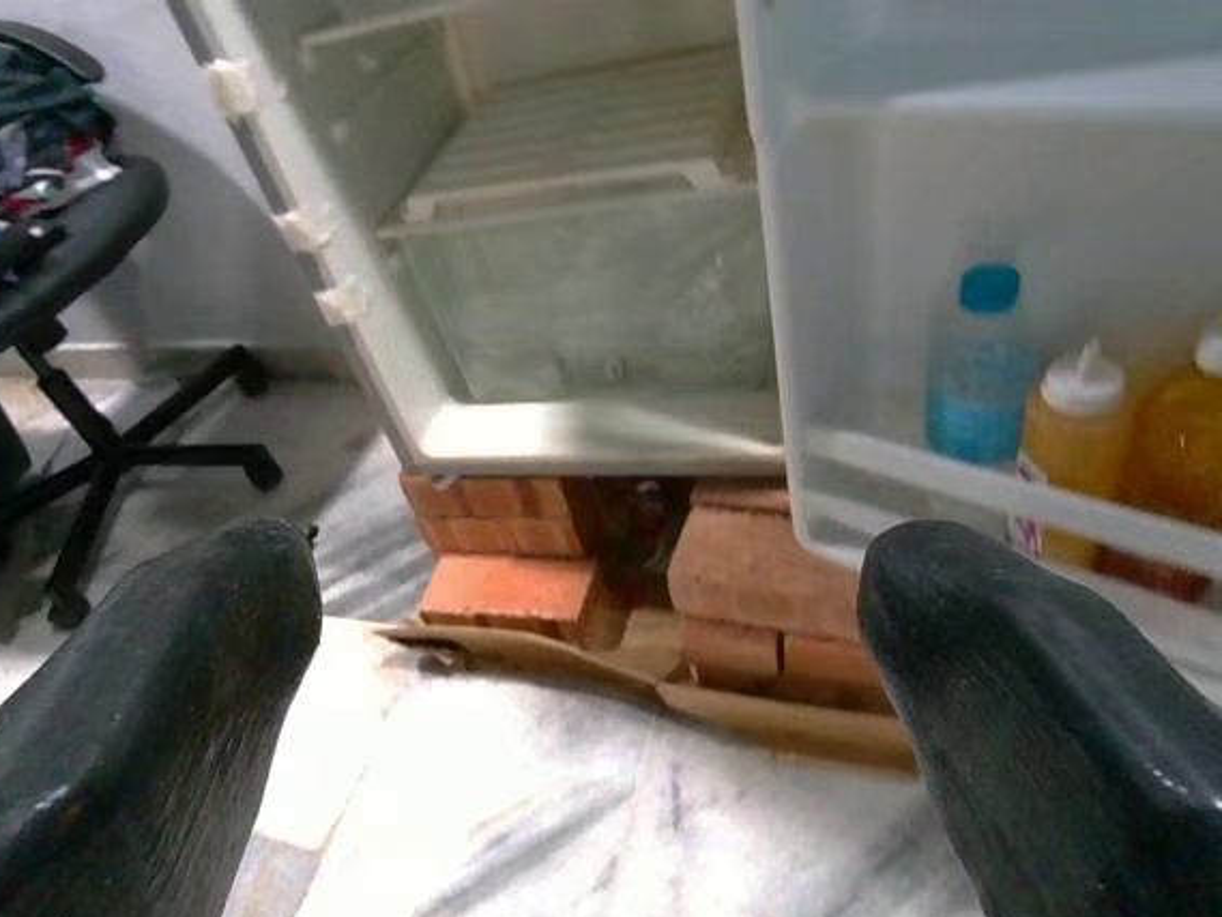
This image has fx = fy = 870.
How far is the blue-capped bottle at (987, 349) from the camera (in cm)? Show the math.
Physical size ≈ 12.3 cm
Edge pixels: (958, 459), (1010, 264)
Size in pixels = √((1010 - 958)² + (459 - 264)²) = 202 px
Depth = focal length · physical size / size in pixels = 870 · 12.3 / 202 = 53.0 cm
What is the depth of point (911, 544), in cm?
9.3
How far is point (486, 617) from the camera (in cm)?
100.8
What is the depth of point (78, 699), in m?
0.063
